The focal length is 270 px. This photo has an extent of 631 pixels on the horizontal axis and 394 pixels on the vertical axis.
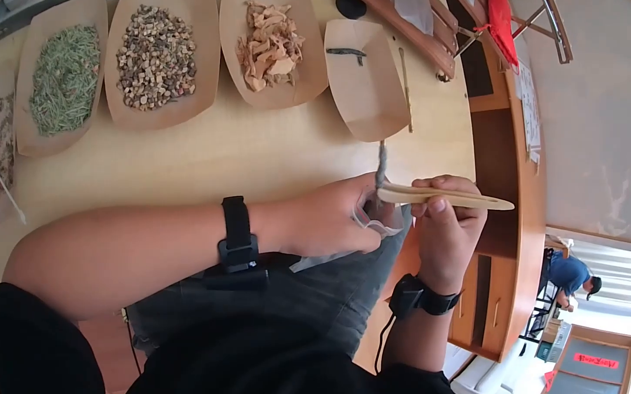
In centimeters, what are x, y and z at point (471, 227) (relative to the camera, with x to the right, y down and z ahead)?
(17.7, 3.6, 26.6)

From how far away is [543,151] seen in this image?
72.5 cm

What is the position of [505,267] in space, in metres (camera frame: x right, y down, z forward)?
(0.637, 0.245, 0.714)

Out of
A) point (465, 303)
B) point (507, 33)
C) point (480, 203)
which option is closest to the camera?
point (480, 203)

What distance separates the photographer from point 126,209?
0.209 meters

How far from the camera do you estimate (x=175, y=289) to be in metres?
0.362

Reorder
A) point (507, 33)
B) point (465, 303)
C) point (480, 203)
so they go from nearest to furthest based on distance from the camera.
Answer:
point (480, 203)
point (507, 33)
point (465, 303)

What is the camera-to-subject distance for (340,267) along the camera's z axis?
1.669 feet

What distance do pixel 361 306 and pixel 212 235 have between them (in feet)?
1.290

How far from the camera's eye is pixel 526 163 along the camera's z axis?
0.591 meters

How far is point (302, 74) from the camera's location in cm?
29.5

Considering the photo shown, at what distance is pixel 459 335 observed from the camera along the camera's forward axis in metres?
0.910

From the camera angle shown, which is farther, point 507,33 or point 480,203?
point 507,33

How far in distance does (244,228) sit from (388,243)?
37.8 cm

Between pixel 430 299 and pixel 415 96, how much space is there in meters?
0.322

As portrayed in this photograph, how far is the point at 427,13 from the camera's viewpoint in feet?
1.033

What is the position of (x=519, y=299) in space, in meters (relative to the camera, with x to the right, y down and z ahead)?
(0.710, 0.374, 0.692)

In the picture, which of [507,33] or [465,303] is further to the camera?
[465,303]

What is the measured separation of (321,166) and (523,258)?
753 millimetres

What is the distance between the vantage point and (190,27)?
0.230 meters

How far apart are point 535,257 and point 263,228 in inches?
41.23

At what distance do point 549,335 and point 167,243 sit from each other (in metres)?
2.932
